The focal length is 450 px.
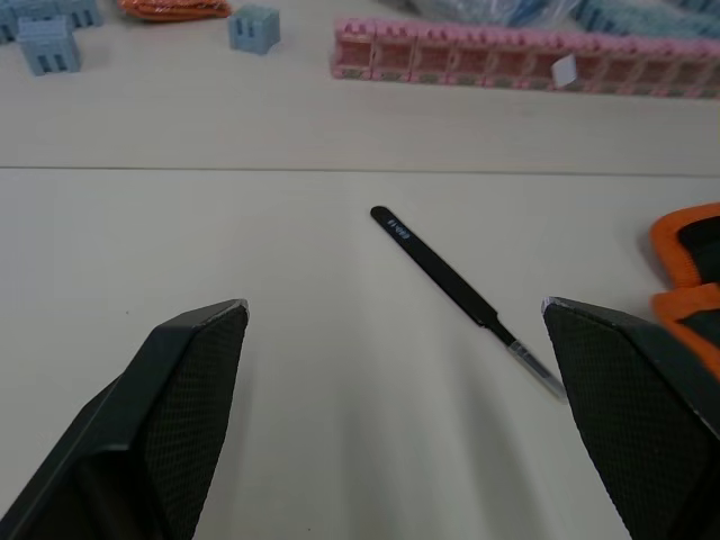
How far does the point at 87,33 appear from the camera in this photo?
321 mm

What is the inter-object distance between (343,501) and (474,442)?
44 millimetres

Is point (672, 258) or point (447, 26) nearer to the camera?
point (672, 258)

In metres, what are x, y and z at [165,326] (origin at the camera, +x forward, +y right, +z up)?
(0.075, -0.033, -0.010)

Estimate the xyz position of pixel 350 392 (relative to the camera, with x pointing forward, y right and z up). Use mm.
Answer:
(147, -3, -41)

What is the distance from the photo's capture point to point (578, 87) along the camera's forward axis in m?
0.303

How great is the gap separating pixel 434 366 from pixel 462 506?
0.150 feet

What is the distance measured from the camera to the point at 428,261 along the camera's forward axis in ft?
0.613

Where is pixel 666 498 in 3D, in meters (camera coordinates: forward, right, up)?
(0.062, 0.044, -0.033)

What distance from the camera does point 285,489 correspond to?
0.123m

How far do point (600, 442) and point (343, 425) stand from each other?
79mm

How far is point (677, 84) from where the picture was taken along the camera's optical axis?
0.992ft

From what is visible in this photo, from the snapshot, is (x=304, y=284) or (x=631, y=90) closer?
(x=304, y=284)

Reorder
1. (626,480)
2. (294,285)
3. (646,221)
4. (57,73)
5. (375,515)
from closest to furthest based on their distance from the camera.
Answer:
(626,480) → (375,515) → (294,285) → (646,221) → (57,73)

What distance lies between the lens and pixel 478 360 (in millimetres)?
159

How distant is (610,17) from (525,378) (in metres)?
0.359

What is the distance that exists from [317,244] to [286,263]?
0.68 inches

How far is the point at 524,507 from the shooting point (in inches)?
4.98

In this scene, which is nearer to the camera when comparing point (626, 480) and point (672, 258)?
point (626, 480)

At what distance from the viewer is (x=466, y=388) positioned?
5.96 inches

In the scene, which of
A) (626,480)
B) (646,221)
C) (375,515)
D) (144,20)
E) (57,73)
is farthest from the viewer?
(144,20)

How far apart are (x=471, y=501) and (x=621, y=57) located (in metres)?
0.300

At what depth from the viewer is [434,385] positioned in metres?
0.151
